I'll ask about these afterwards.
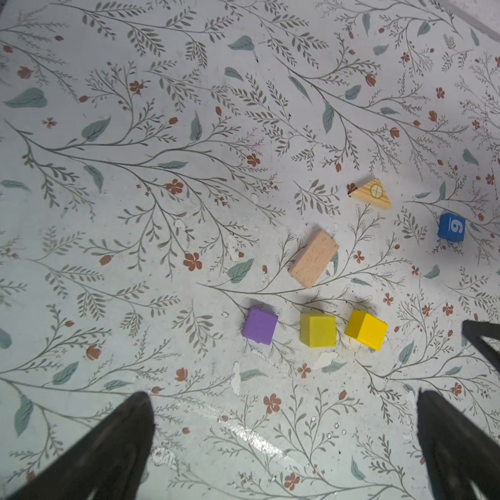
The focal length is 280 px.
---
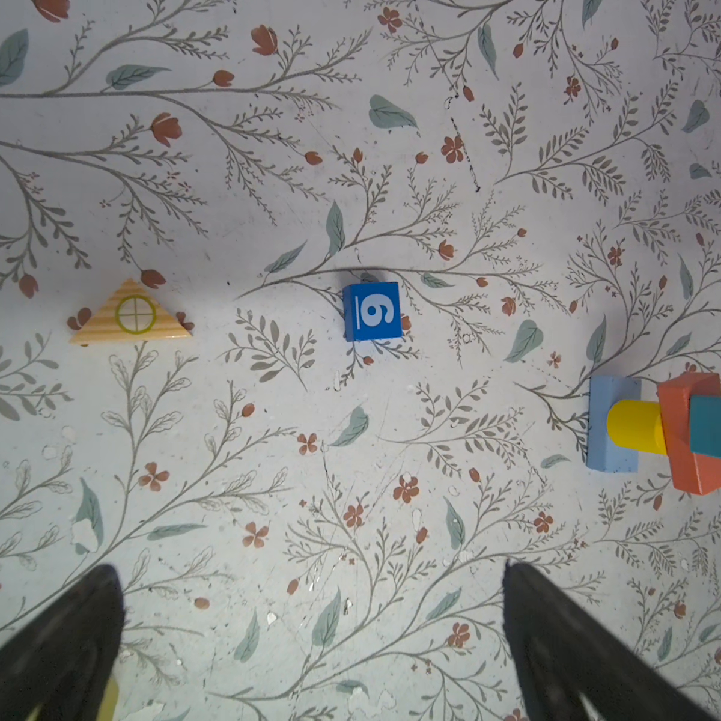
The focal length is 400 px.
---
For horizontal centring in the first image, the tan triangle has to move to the left.
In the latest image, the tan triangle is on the left.
